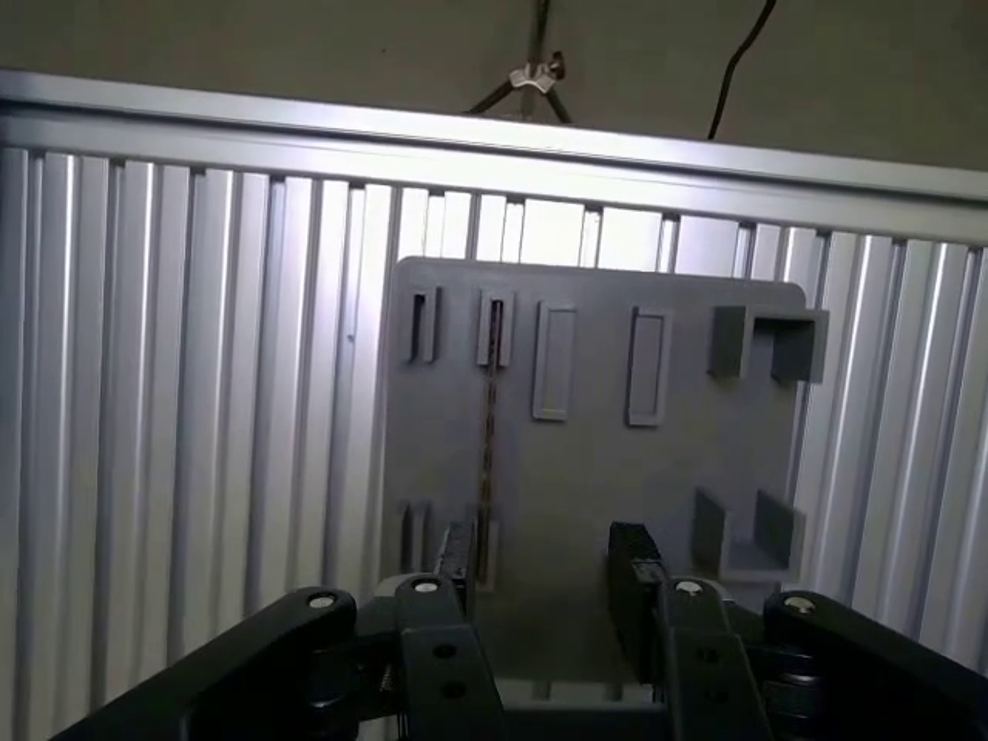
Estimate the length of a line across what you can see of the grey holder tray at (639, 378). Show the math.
True size: about 21.4 cm
Edge pixels: (582, 680), (610, 272)
Size in the image = sqrt((610 - 582)^2 + (680 - 272)^2) = 409 px
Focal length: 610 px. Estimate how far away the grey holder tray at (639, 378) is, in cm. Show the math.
Distance = focal length * true size / size in the image = 610 * 21.4 / 409 = 31.9 cm
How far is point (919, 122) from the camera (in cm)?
103.8
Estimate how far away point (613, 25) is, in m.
1.031
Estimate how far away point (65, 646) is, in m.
0.319
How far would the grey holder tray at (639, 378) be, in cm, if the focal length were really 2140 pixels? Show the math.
Distance = focal length * true size / size in the image = 2140 * 21.4 / 409 = 112.0 cm
